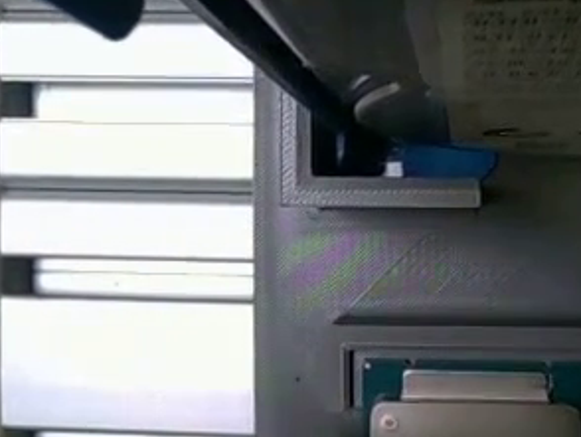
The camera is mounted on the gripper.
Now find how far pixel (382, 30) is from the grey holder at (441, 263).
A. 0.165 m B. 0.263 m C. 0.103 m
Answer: C.
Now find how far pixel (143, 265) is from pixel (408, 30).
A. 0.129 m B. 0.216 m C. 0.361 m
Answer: A.
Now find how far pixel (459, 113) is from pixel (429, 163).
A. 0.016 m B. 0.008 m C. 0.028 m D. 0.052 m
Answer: D.
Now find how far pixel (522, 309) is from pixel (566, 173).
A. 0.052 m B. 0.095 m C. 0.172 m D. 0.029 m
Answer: D.
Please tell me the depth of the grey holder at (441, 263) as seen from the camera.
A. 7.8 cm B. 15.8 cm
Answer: B.
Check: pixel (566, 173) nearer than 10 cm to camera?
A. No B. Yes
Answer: A.
